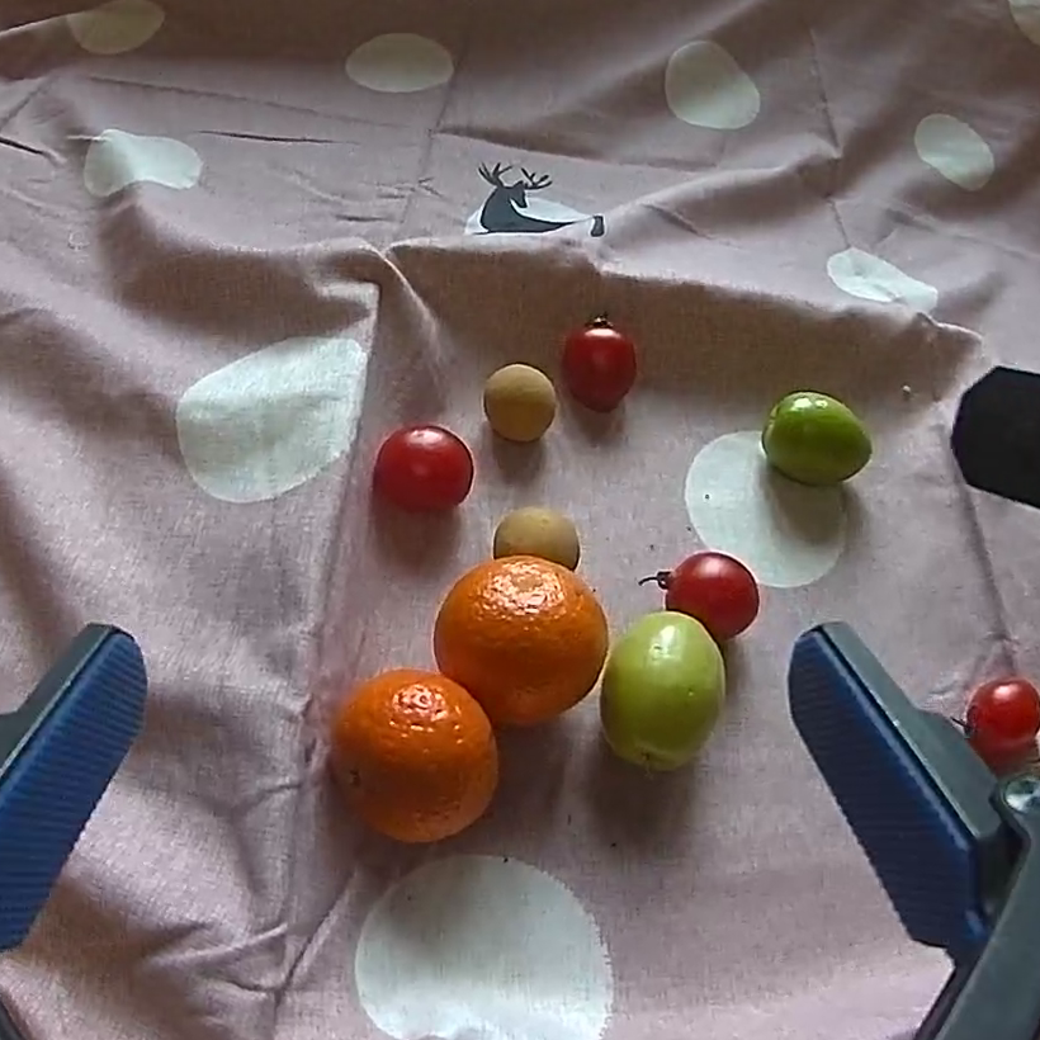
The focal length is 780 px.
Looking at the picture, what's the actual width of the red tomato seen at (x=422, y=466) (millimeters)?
31 mm wide.
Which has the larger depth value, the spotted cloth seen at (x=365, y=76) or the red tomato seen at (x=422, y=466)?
the spotted cloth
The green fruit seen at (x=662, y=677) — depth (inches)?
About 7.4 in from the camera.
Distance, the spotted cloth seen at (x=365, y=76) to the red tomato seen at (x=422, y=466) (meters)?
0.301 m or so.
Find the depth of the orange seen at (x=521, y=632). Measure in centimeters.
Depth: 18.7 cm.
